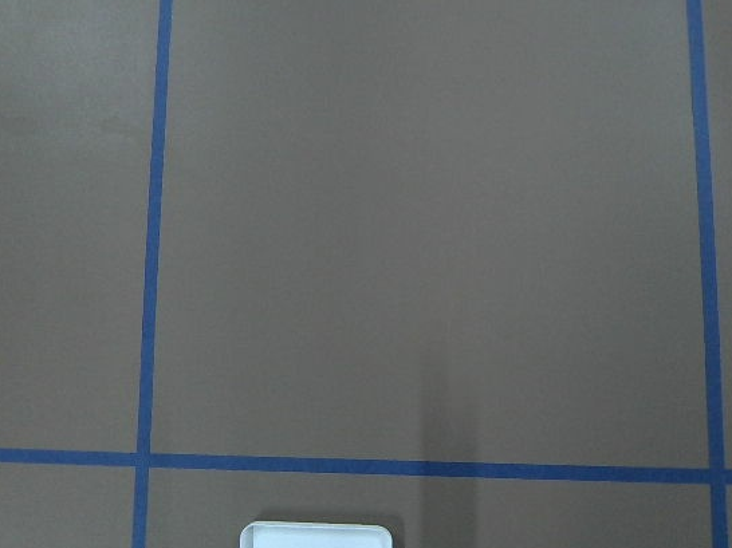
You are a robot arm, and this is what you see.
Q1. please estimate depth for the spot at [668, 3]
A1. 44.7 cm

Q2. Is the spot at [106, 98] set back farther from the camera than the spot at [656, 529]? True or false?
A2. true

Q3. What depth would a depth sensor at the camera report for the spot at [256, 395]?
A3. 45.5 cm

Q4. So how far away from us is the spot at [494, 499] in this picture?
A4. 43.0 cm

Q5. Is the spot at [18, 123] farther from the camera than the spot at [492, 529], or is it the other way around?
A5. the spot at [18, 123]

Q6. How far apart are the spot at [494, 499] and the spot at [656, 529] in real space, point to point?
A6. 10.8 cm

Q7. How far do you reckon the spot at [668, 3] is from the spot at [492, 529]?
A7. 39.7 cm

